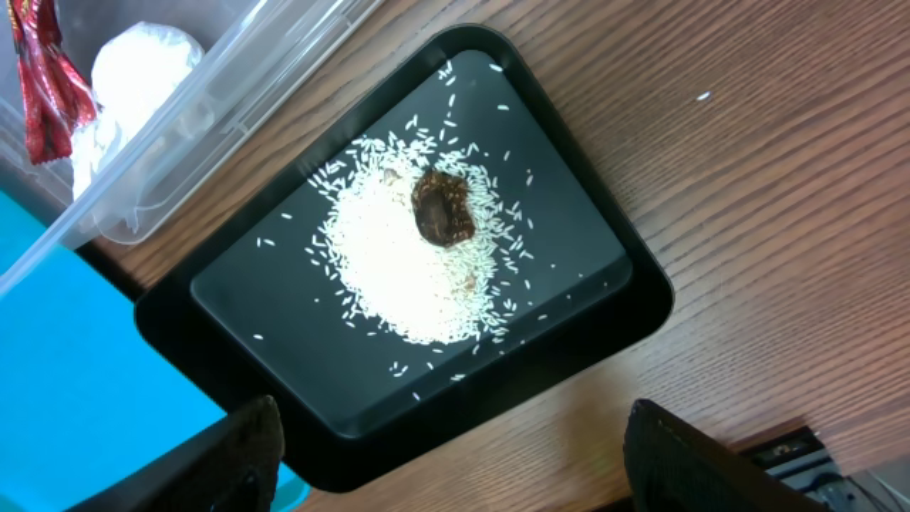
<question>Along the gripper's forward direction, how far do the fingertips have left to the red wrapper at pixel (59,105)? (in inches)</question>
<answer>6.7 inches</answer>
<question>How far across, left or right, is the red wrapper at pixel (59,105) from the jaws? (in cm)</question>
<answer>Left 20.2 centimetres</answer>
